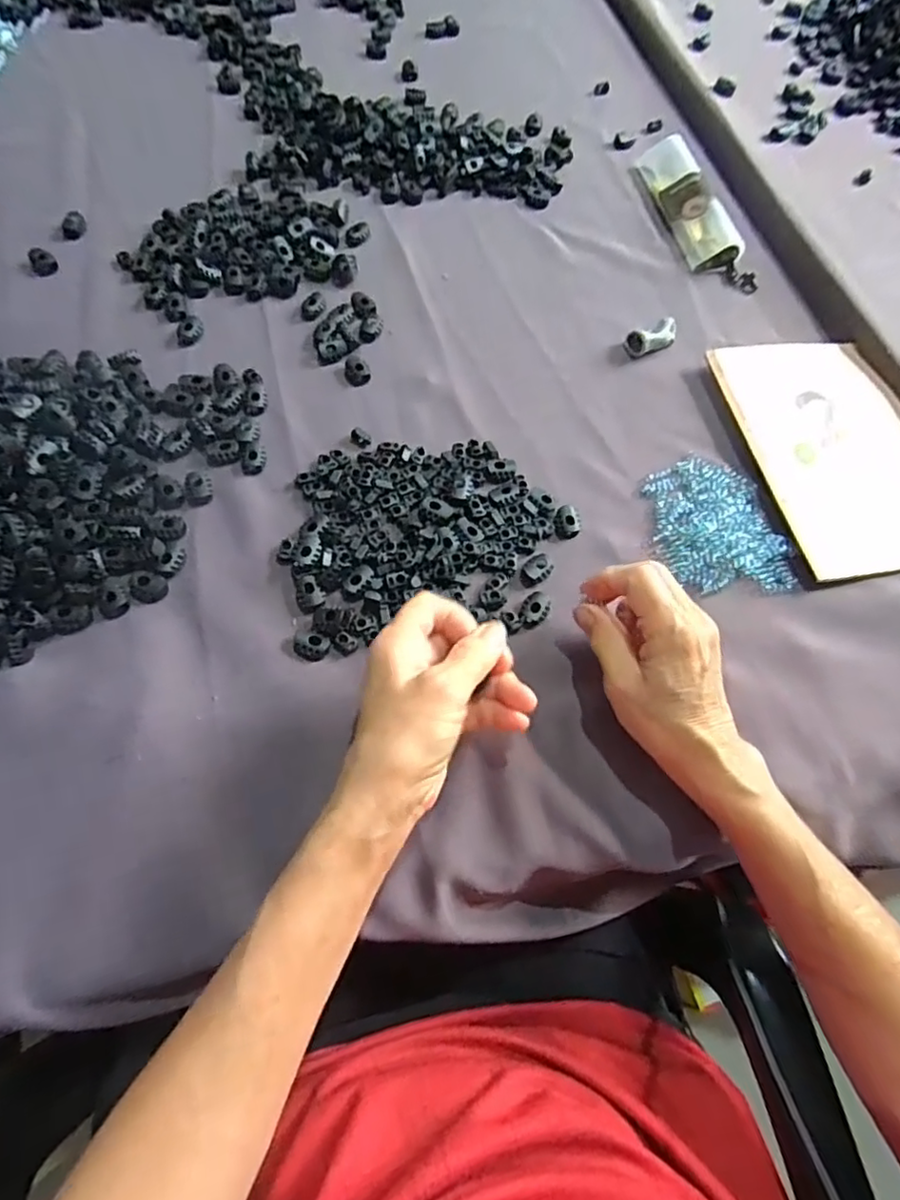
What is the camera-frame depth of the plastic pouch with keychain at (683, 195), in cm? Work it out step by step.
Edges: (654, 145), (724, 268)
True size across the line of sight ≈ 13.0 cm
Apparent size = √((724 − 654)² + (268 − 145)²) = 142 px
Focal length ≈ 610 px
Distance from the camera = focal length × true size ÷ apparent size = 610 × 13.0 ÷ 142 = 55.8 cm
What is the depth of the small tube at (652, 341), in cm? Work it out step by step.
Edges: (623, 349), (676, 329)
True size across the line of sight ≈ 4.5 cm
Apparent size = √((676 − 623)² + (349 − 329)²) = 57 px
Distance from the camera = focal length × true size ÷ apparent size = 610 × 4.5 ÷ 57 = 48.2 cm
